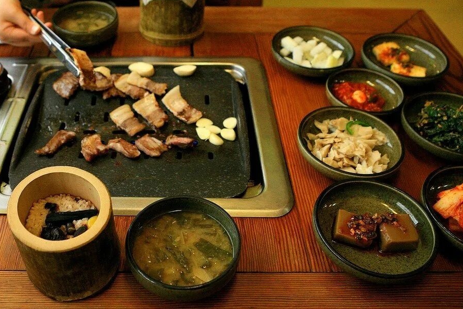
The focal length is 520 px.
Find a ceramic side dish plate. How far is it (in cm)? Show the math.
Position in the image: (372, 256)
Edges: (318, 197), (428, 265)
Size in pixels = √((428 - 318)² + (265 - 197)²) = 129 px
Real size ≈ 13.1 cm
Depth = focal length · real size / size in pixels = 520 · 13.1 / 129 = 52.8 cm
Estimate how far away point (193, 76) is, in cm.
75.5
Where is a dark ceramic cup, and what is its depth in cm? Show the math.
Position in the image: (187, 207)
Edges: (178, 300), (187, 196)
Size in pixels = √((187 - 178)² + (300 - 196)²) = 104 px
Real size ≈ 10.1 cm
Depth = focal length · real size / size in pixels = 520 · 10.1 / 104 = 50.5 cm
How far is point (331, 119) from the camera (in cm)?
66.0
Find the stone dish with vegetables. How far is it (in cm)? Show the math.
Position in the image: (348, 143)
Edges: (298, 131), (402, 158)
Size in pixels = √((402 - 298)² + (158 - 131)²) = 107 px
Real size ≈ 12.8 cm
Depth = focal length · real size / size in pixels = 520 · 12.8 / 107 = 62.2 cm
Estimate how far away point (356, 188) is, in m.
0.567
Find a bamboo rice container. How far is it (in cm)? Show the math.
Position in the image: (71, 254)
Edges: (45, 168), (83, 297)
Size in pixels = √((83 - 45)² + (297 - 168)²) = 134 px
Real size ≈ 12.3 cm
Depth = focal length · real size / size in pixels = 520 · 12.3 / 134 = 47.7 cm
